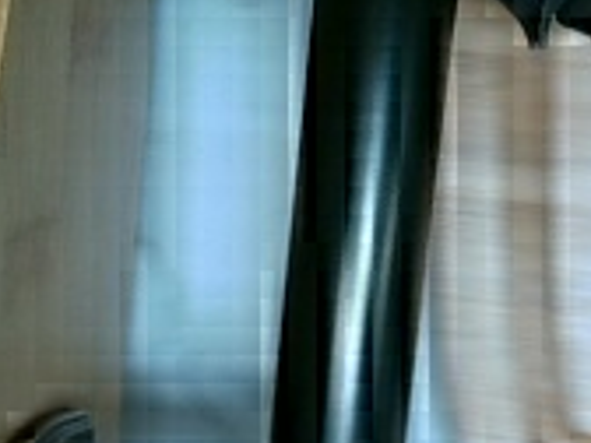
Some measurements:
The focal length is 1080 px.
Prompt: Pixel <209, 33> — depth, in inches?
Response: Approximately 9.3 in

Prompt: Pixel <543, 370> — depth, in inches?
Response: Approximately 8.9 in

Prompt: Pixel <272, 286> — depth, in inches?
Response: Approximately 9.5 in

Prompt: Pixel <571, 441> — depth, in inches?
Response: Approximately 8.9 in

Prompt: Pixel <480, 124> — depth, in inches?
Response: Approximately 8.7 in

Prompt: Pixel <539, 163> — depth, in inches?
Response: Approximately 8.7 in

